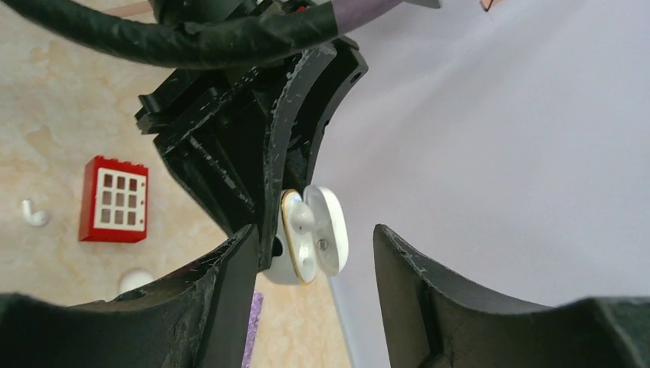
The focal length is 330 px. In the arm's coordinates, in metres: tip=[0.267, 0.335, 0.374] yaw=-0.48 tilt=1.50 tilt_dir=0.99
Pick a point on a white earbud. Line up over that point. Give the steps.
White earbud: at (37, 218)
Spot straight below the gripper: (34, 325)
Error right in the image ≈ -0.041 m
Error up in the image ≈ 0.099 m
Image right, in the arm's axes = (cos(yaw), sin(yaw)) = (cos(-0.48), sin(-0.48)) = (0.887, -0.462)
Image up, in the arm's axes = (-sin(yaw), cos(yaw)) = (0.462, 0.887)
Move = error right × image right + error up × image up = -0.041 × (0.887, -0.462) + 0.099 × (0.462, 0.887) = (0.009, 0.107) m
Target = tip + move = (0.267, 0.335) + (0.009, 0.107) = (0.276, 0.442) m
Length of the move = √(0.009² + 0.107²) = 0.107 m
Already lined up (within 0.02 m)? 0.107 ≥ 0.02, so no
